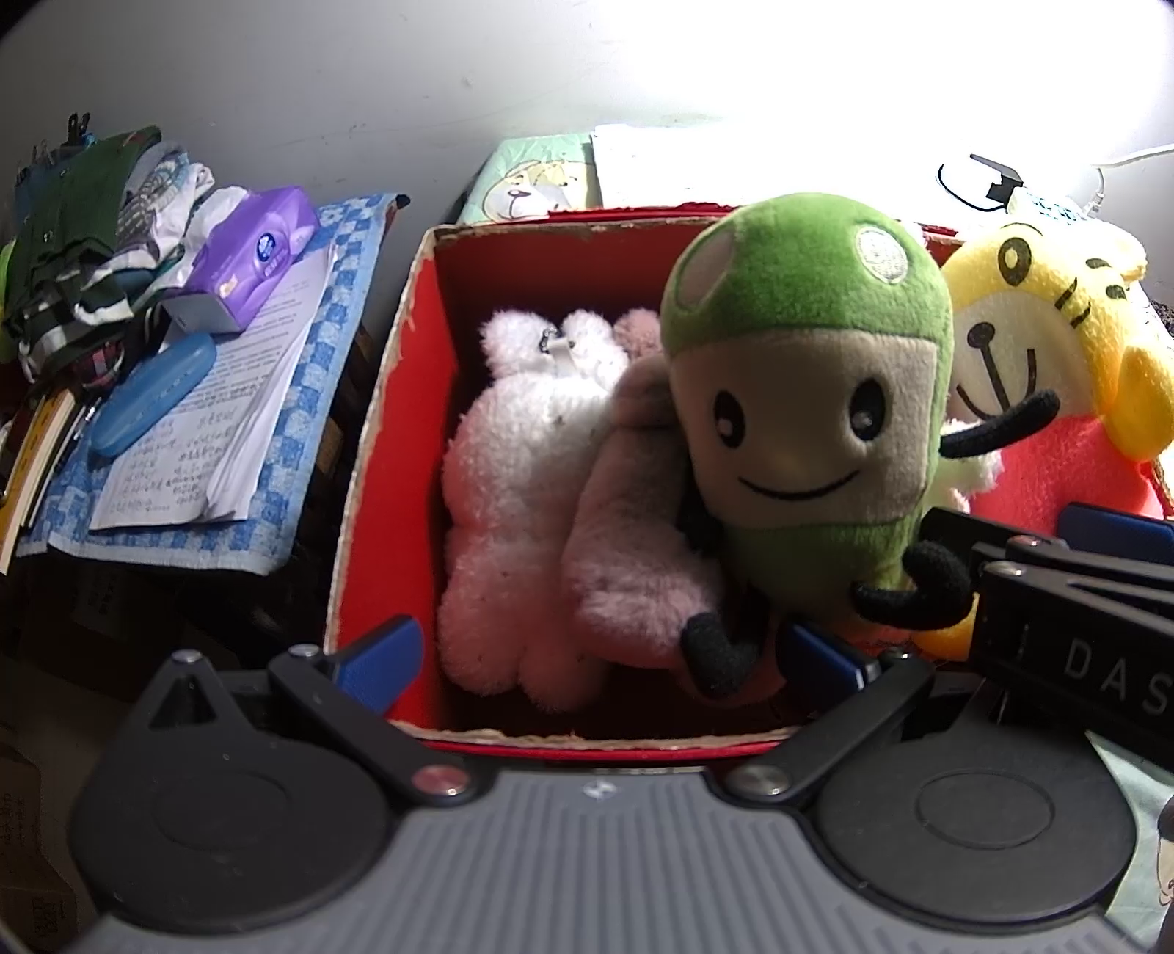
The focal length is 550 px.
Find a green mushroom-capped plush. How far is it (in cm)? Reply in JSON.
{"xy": [808, 332], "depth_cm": 10.6}
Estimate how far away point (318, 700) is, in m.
0.075
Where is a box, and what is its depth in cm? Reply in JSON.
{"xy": [609, 263], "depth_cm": 20.9}
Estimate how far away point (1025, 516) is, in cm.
15.1
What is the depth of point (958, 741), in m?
0.061
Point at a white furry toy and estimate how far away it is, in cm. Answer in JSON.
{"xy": [519, 459], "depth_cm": 17.6}
